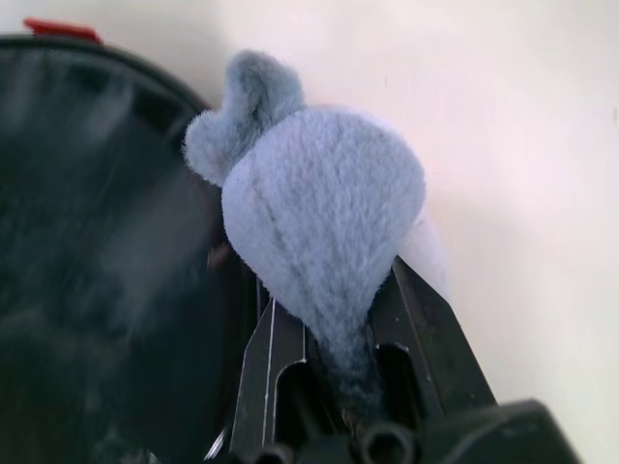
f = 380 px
Checking: how far is the grey-blue fluffy ball seen at (319, 232) from my camera right now?
1) 23 mm 2) 68 mm 3) 39 mm 4) 117 mm
2
pixel (331, 343) or pixel (83, 86) nearer to camera
1) pixel (331, 343) 2) pixel (83, 86)
1
What's the distance between pixel (305, 149) and the grey-blue fluffy ball seen at (319, 232)?
1) 28 mm 2) 16 mm
2
Estimate the distance that separates pixel (249, 253) and pixel (83, 86).
1) 104 mm 2) 50 mm
1
